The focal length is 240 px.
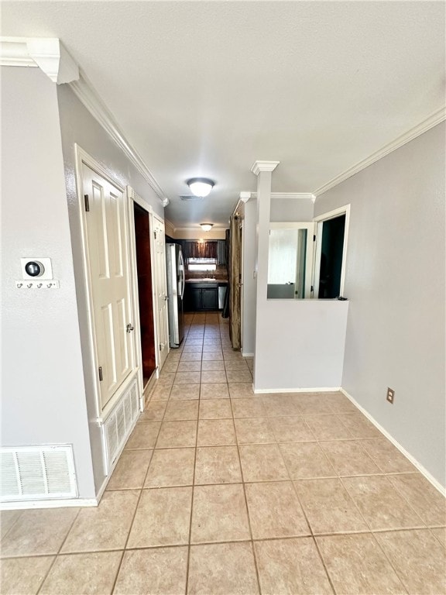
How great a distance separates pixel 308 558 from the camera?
116 centimetres

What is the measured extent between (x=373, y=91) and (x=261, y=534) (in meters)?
2.49

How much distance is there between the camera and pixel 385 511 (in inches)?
54.5

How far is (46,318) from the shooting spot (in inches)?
49.0

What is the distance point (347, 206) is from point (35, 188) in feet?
8.81

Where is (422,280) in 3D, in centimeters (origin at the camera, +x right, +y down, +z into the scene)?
(138, -12, 165)

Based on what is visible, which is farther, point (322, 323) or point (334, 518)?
point (322, 323)

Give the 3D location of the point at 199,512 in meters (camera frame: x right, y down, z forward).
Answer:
(-0.14, 1.24, 1.38)

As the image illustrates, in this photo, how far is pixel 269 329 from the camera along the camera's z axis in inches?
99.8

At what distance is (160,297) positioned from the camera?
3205 mm

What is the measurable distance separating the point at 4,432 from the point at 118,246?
4.28ft

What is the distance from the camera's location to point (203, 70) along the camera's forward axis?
1167 millimetres

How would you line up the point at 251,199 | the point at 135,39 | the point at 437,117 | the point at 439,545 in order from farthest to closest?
the point at 251,199
the point at 437,117
the point at 439,545
the point at 135,39

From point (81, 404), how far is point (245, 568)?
114 cm

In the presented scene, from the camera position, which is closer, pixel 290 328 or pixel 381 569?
pixel 381 569

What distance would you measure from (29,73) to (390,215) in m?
2.44

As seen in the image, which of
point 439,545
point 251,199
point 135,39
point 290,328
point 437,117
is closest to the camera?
point 135,39

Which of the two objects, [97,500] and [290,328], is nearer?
[97,500]

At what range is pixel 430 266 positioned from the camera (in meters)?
1.60

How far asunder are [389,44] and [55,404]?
2381 millimetres

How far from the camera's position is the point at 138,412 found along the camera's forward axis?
7.33ft

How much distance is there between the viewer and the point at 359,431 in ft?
6.68

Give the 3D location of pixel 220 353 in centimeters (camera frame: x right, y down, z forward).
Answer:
(-4, 89, 376)
